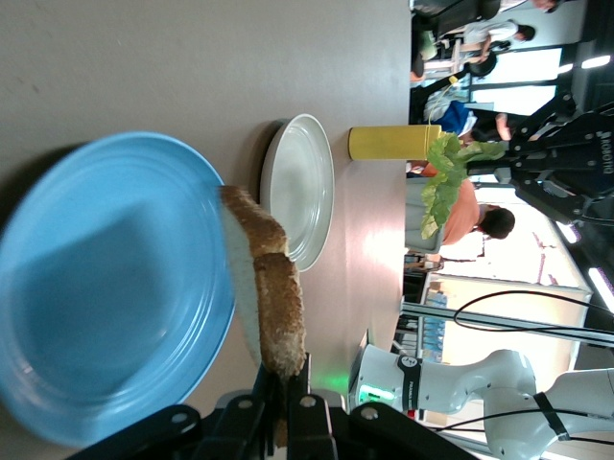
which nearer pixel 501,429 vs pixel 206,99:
pixel 206,99
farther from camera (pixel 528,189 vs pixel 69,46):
pixel 528,189
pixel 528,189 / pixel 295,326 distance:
0.389 meters
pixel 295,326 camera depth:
0.129 meters
